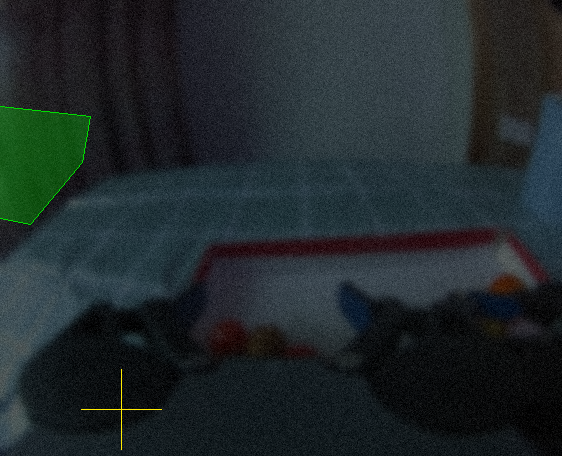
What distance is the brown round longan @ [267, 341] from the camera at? 0.154 m
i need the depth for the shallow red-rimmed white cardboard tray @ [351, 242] 0.227 m
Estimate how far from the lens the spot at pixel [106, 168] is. 0.752 m
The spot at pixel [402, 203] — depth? 0.351 m
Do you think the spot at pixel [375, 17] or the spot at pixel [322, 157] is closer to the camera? The spot at pixel [375, 17]
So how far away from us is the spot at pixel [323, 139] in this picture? 1.033 m
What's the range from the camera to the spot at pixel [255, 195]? 0.398 m
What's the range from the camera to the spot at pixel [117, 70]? 0.683 m
